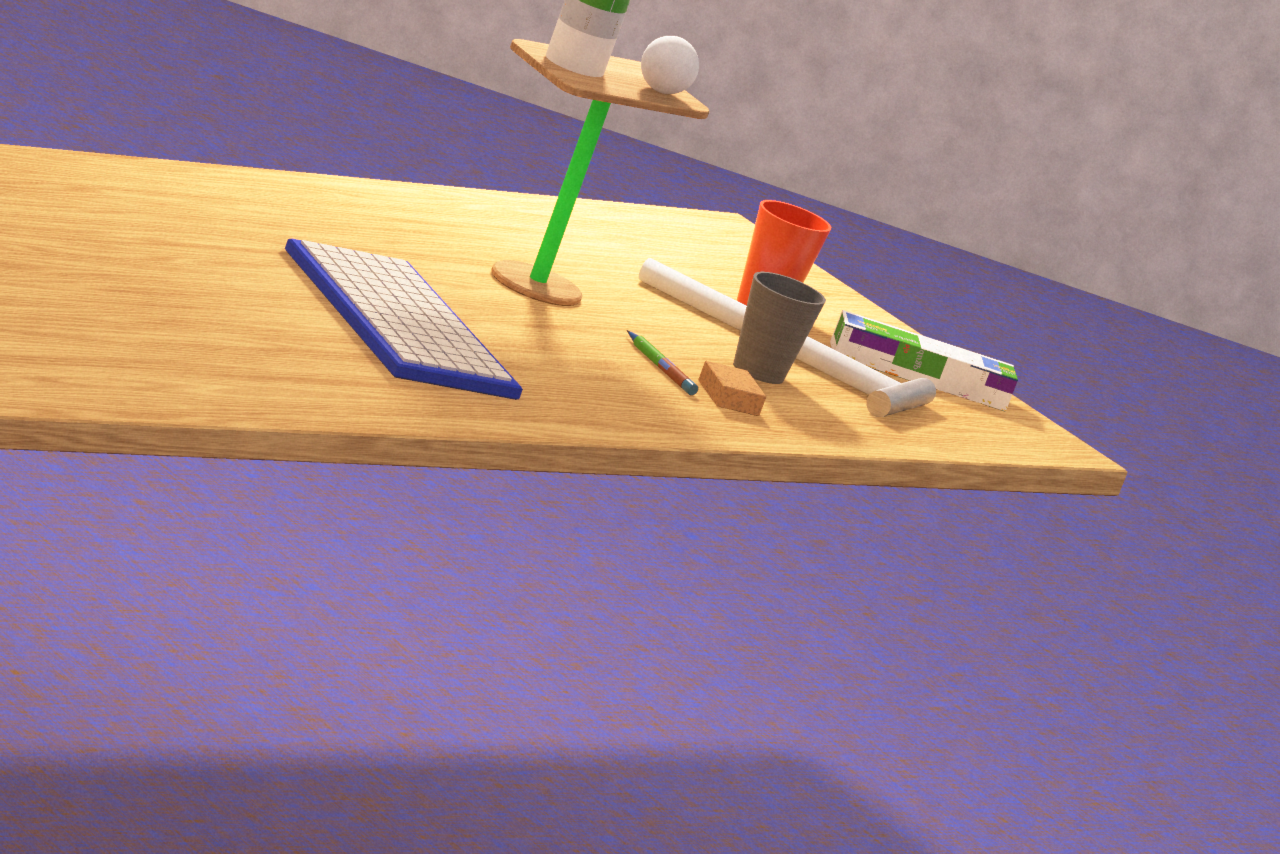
Compared with the cup at pixel (775,325), the spot at pixel (889,594) is farther from the lens by 155 cm.
The box at pixel (925,360) sits 509 cm from the camera.
The range from the camera to the marker at pixel (664,363) is 483 cm.
Looking at the spot at pixel (416,342) and the spot at pixel (746,851), what sits nearer the lens is the spot at pixel (416,342).
Depth-wise, of the spot at pixel (829,626) and the hammer at pixel (811,352), the nearer is the hammer at pixel (811,352).
Judging by eye, the spot at pixel (535,277) is 494 cm from the camera.
Of the spot at pixel (549,414) and the spot at pixel (1060,801), the more distant from the viewpoint is the spot at pixel (1060,801).
